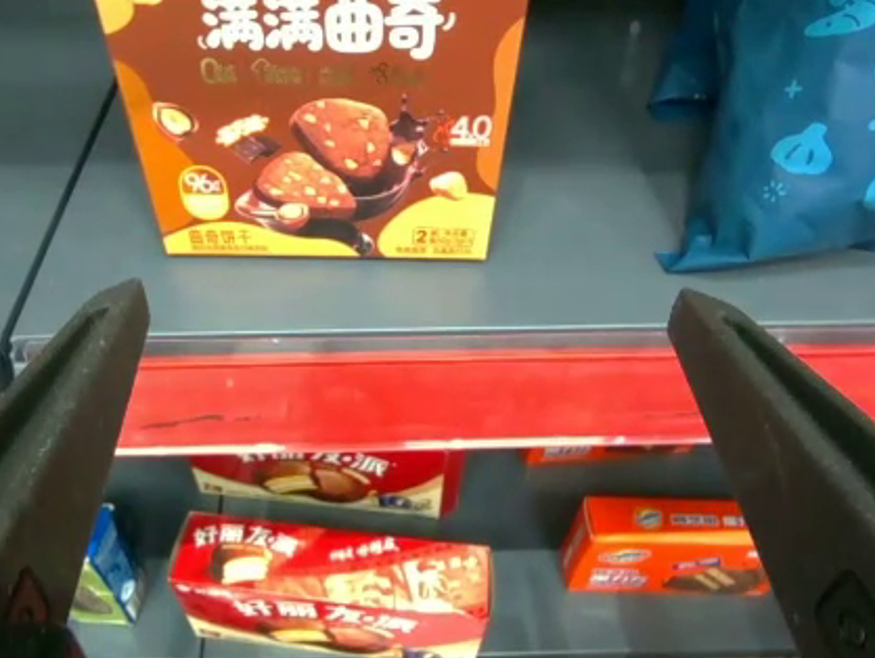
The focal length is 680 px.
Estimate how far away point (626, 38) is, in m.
0.418
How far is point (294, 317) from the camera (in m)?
0.269
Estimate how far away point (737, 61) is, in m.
0.261
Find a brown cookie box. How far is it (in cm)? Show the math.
Pixel: (325, 95)
Edge pixels: (124, 105), (509, 105)
Apparent size = 509 - 124 = 385 px
Real size ~ 13.2 cm
Depth = focal length * real size / apparent size = 680 * 13.2 / 385 = 23.3 cm
